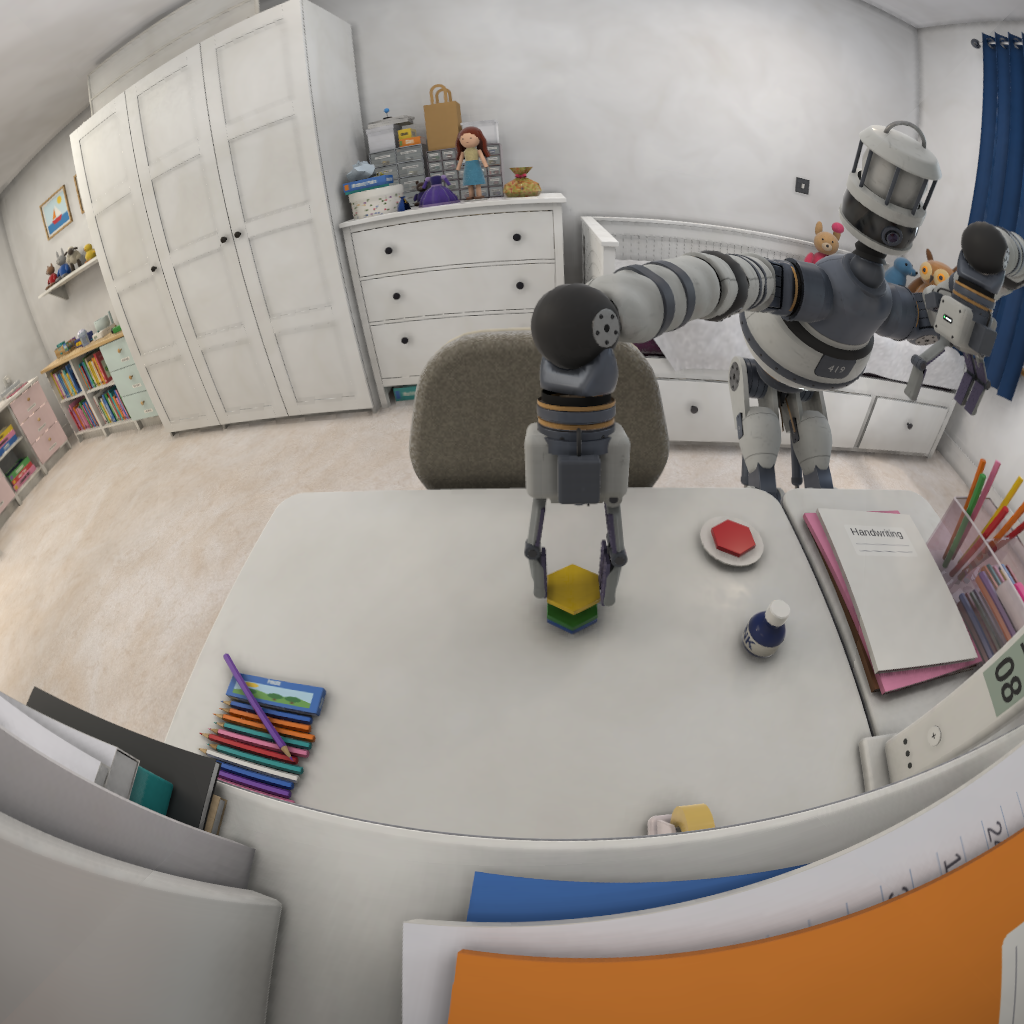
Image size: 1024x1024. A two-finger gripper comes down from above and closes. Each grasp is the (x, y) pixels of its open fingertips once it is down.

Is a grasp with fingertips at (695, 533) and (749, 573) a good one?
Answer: Yes

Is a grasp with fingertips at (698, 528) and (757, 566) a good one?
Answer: Yes

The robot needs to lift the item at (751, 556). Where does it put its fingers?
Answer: [[701, 525], [760, 562]]

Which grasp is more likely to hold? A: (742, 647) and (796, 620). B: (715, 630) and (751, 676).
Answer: A

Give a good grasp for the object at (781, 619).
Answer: [[733, 617], [801, 643]]

